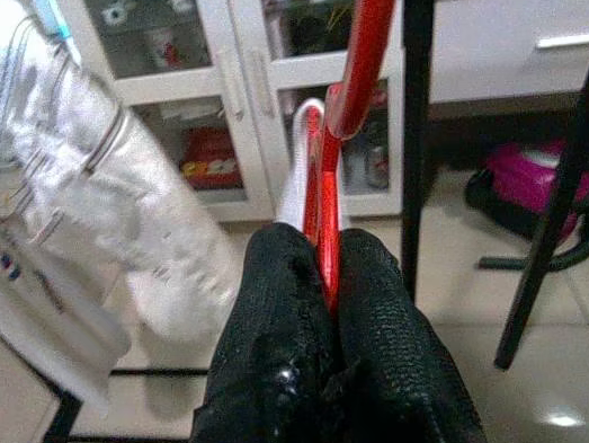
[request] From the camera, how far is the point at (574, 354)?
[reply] approximately 90.4 cm
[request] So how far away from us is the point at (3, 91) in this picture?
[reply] approximately 32.6 cm
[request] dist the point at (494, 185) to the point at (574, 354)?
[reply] approximately 39.3 cm
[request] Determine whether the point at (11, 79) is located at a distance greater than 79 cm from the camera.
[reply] nope
